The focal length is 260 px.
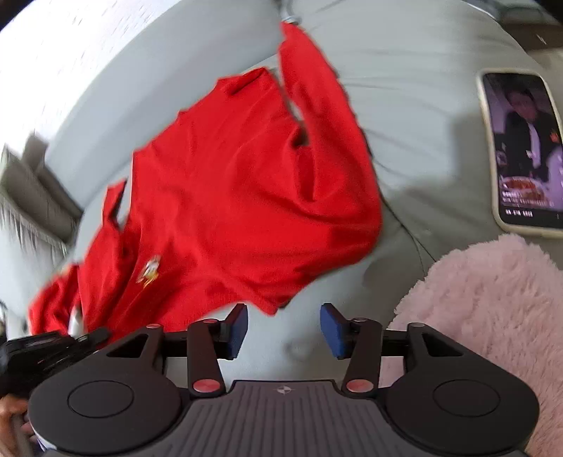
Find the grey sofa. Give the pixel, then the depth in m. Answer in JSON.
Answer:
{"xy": [415, 116], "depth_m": 0.206}

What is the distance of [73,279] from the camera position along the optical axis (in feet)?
1.274

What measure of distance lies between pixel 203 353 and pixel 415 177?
0.219m

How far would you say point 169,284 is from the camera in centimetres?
30.1

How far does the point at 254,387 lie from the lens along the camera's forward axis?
0.057 meters

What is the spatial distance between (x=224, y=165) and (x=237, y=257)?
0.519 ft

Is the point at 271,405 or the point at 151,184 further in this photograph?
the point at 151,184

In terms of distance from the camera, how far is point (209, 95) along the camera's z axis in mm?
476

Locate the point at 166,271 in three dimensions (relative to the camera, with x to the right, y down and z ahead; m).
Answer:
(-0.145, 0.028, 0.311)

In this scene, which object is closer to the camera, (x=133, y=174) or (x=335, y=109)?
(x=335, y=109)

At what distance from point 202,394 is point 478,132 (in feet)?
0.836

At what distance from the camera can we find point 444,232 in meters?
0.183

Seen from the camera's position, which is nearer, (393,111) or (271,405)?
(271,405)

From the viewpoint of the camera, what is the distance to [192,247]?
311mm

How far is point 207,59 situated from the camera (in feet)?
1.482

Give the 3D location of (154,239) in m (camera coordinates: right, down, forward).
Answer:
(-0.195, -0.016, 0.372)

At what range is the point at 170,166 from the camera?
1.451ft

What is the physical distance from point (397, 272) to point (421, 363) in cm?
15.4
